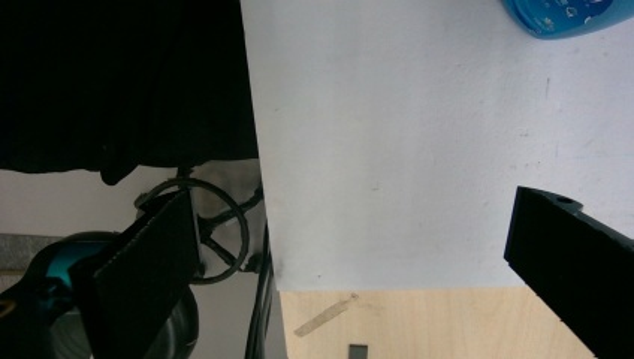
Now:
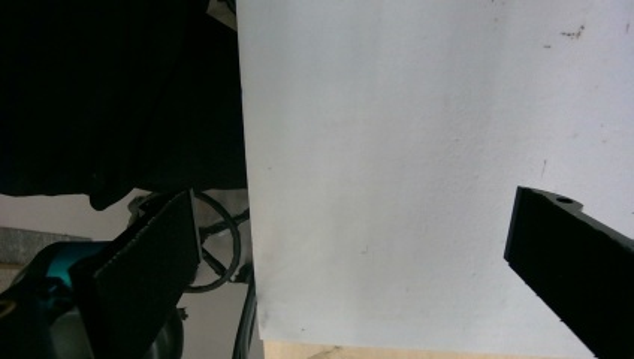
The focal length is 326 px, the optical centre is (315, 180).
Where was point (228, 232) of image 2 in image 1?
[235, 220]
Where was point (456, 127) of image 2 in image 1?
[458, 54]
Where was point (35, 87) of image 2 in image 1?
[41, 53]
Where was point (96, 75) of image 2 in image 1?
[100, 39]
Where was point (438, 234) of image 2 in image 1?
[447, 165]
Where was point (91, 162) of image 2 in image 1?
[100, 132]
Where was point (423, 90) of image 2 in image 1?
[423, 18]
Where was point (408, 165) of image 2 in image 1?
[413, 96]
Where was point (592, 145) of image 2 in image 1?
[594, 61]
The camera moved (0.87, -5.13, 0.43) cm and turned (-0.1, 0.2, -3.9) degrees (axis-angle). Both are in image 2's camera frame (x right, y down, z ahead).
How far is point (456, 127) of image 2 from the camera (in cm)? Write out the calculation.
Same point in image 1: (458, 54)
Lens distortion: small
Corrected for the turn = (458, 54) rotated by (0.1, -0.2, 3.9) degrees = (465, 64)
Shift in y = 64 − 127 = -63 px
Pixels from centre = 64 − 180 = -116 px
Depth = (focal length × move down − pixels from centre × move ahead) ÷ shift = (326 × (-5.13) − (-116) × 0.43) ÷ (-63) = (-1672.38 − (-49.88)) ÷ (-63) = -1622.5 ÷ (-63) = 25.8 cm
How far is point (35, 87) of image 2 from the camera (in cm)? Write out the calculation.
Same point in image 1: (41, 53)
Lens distortion: small
Corrected for the turn = (41, 53) rotated by (0.1, -0.2, 3.9) degrees = (48, 34)
Shift in y = 34 − 87 = -53 px
Pixels from centre = 34 − 180 = -146 px
Depth = (focal length × move down − pixels from centre × move ahead) ÷ shift = (326 × (-5.13) − (-146) × 0.43) ÷ (-53) = (-1672.38 − (-62.78)) ÷ (-53) = -1609.6 ÷ (-53) = 30.4 cm
